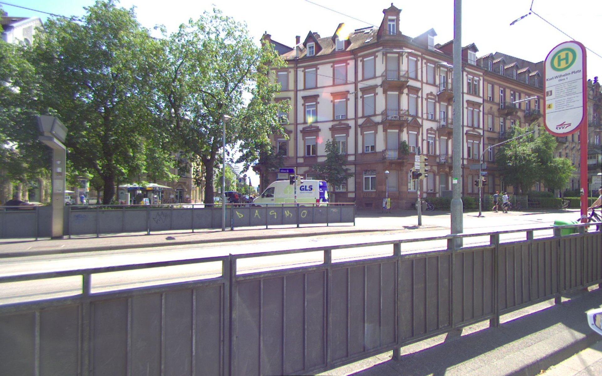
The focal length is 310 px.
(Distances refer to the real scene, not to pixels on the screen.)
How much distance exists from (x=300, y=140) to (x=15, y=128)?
944 inches

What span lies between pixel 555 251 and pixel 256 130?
1559 centimetres

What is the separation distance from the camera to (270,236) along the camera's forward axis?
10.4m

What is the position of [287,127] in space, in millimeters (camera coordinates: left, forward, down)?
(1769, 34450, -6696)

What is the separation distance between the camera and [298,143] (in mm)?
34287

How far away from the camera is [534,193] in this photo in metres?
41.0

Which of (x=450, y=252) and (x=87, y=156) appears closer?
(x=450, y=252)

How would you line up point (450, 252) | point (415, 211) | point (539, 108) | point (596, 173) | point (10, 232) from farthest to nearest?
point (596, 173), point (415, 211), point (10, 232), point (450, 252), point (539, 108)

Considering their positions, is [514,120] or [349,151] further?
[514,120]

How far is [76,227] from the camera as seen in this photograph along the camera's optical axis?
9.39m

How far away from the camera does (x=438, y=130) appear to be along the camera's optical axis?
32798 mm

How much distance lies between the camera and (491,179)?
38.2 metres

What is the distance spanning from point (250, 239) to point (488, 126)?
38.9m

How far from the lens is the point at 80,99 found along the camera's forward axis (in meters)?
16.0

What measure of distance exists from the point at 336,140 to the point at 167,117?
19009 millimetres

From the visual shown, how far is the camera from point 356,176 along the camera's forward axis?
3163cm

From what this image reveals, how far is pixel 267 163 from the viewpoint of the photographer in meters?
30.7

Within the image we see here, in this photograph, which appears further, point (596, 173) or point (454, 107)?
point (596, 173)

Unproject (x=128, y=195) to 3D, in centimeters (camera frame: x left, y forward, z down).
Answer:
(2261, 3980, 70)

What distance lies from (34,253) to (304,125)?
28.6 m

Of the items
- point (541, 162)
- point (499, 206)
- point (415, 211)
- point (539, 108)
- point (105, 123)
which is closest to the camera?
point (539, 108)

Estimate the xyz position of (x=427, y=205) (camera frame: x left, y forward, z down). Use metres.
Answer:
(-12.04, 29.93, 1.45)

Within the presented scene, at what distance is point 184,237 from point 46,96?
1240 cm
